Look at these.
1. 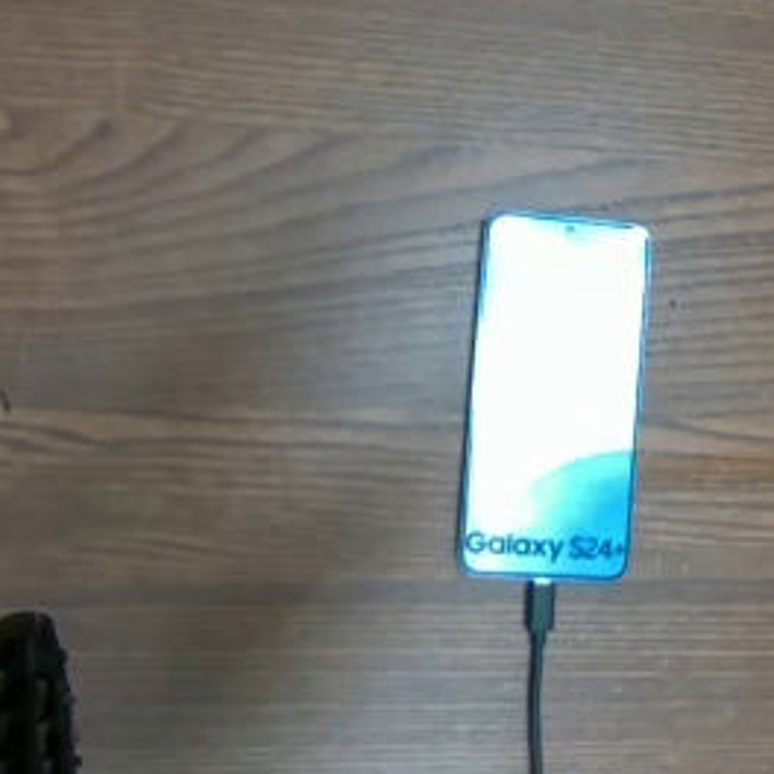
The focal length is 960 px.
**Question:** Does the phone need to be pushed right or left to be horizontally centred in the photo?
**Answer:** left

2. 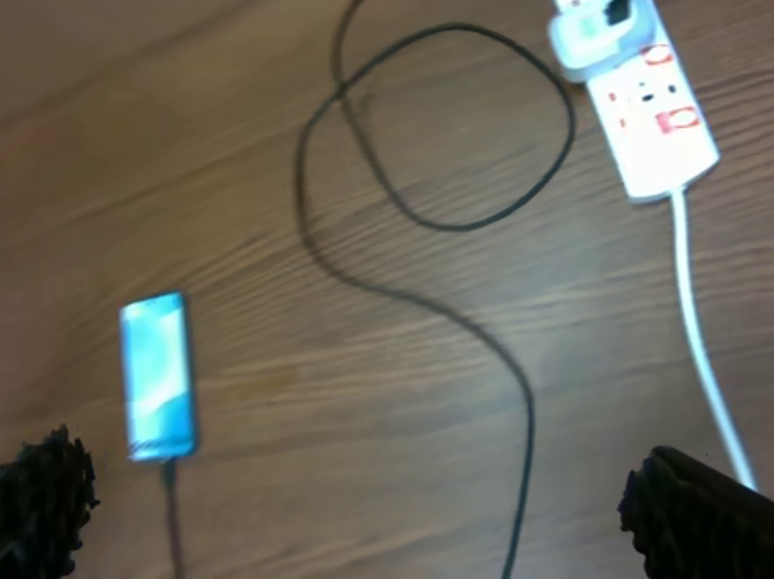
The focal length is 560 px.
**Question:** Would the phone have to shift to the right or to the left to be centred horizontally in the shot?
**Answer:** right

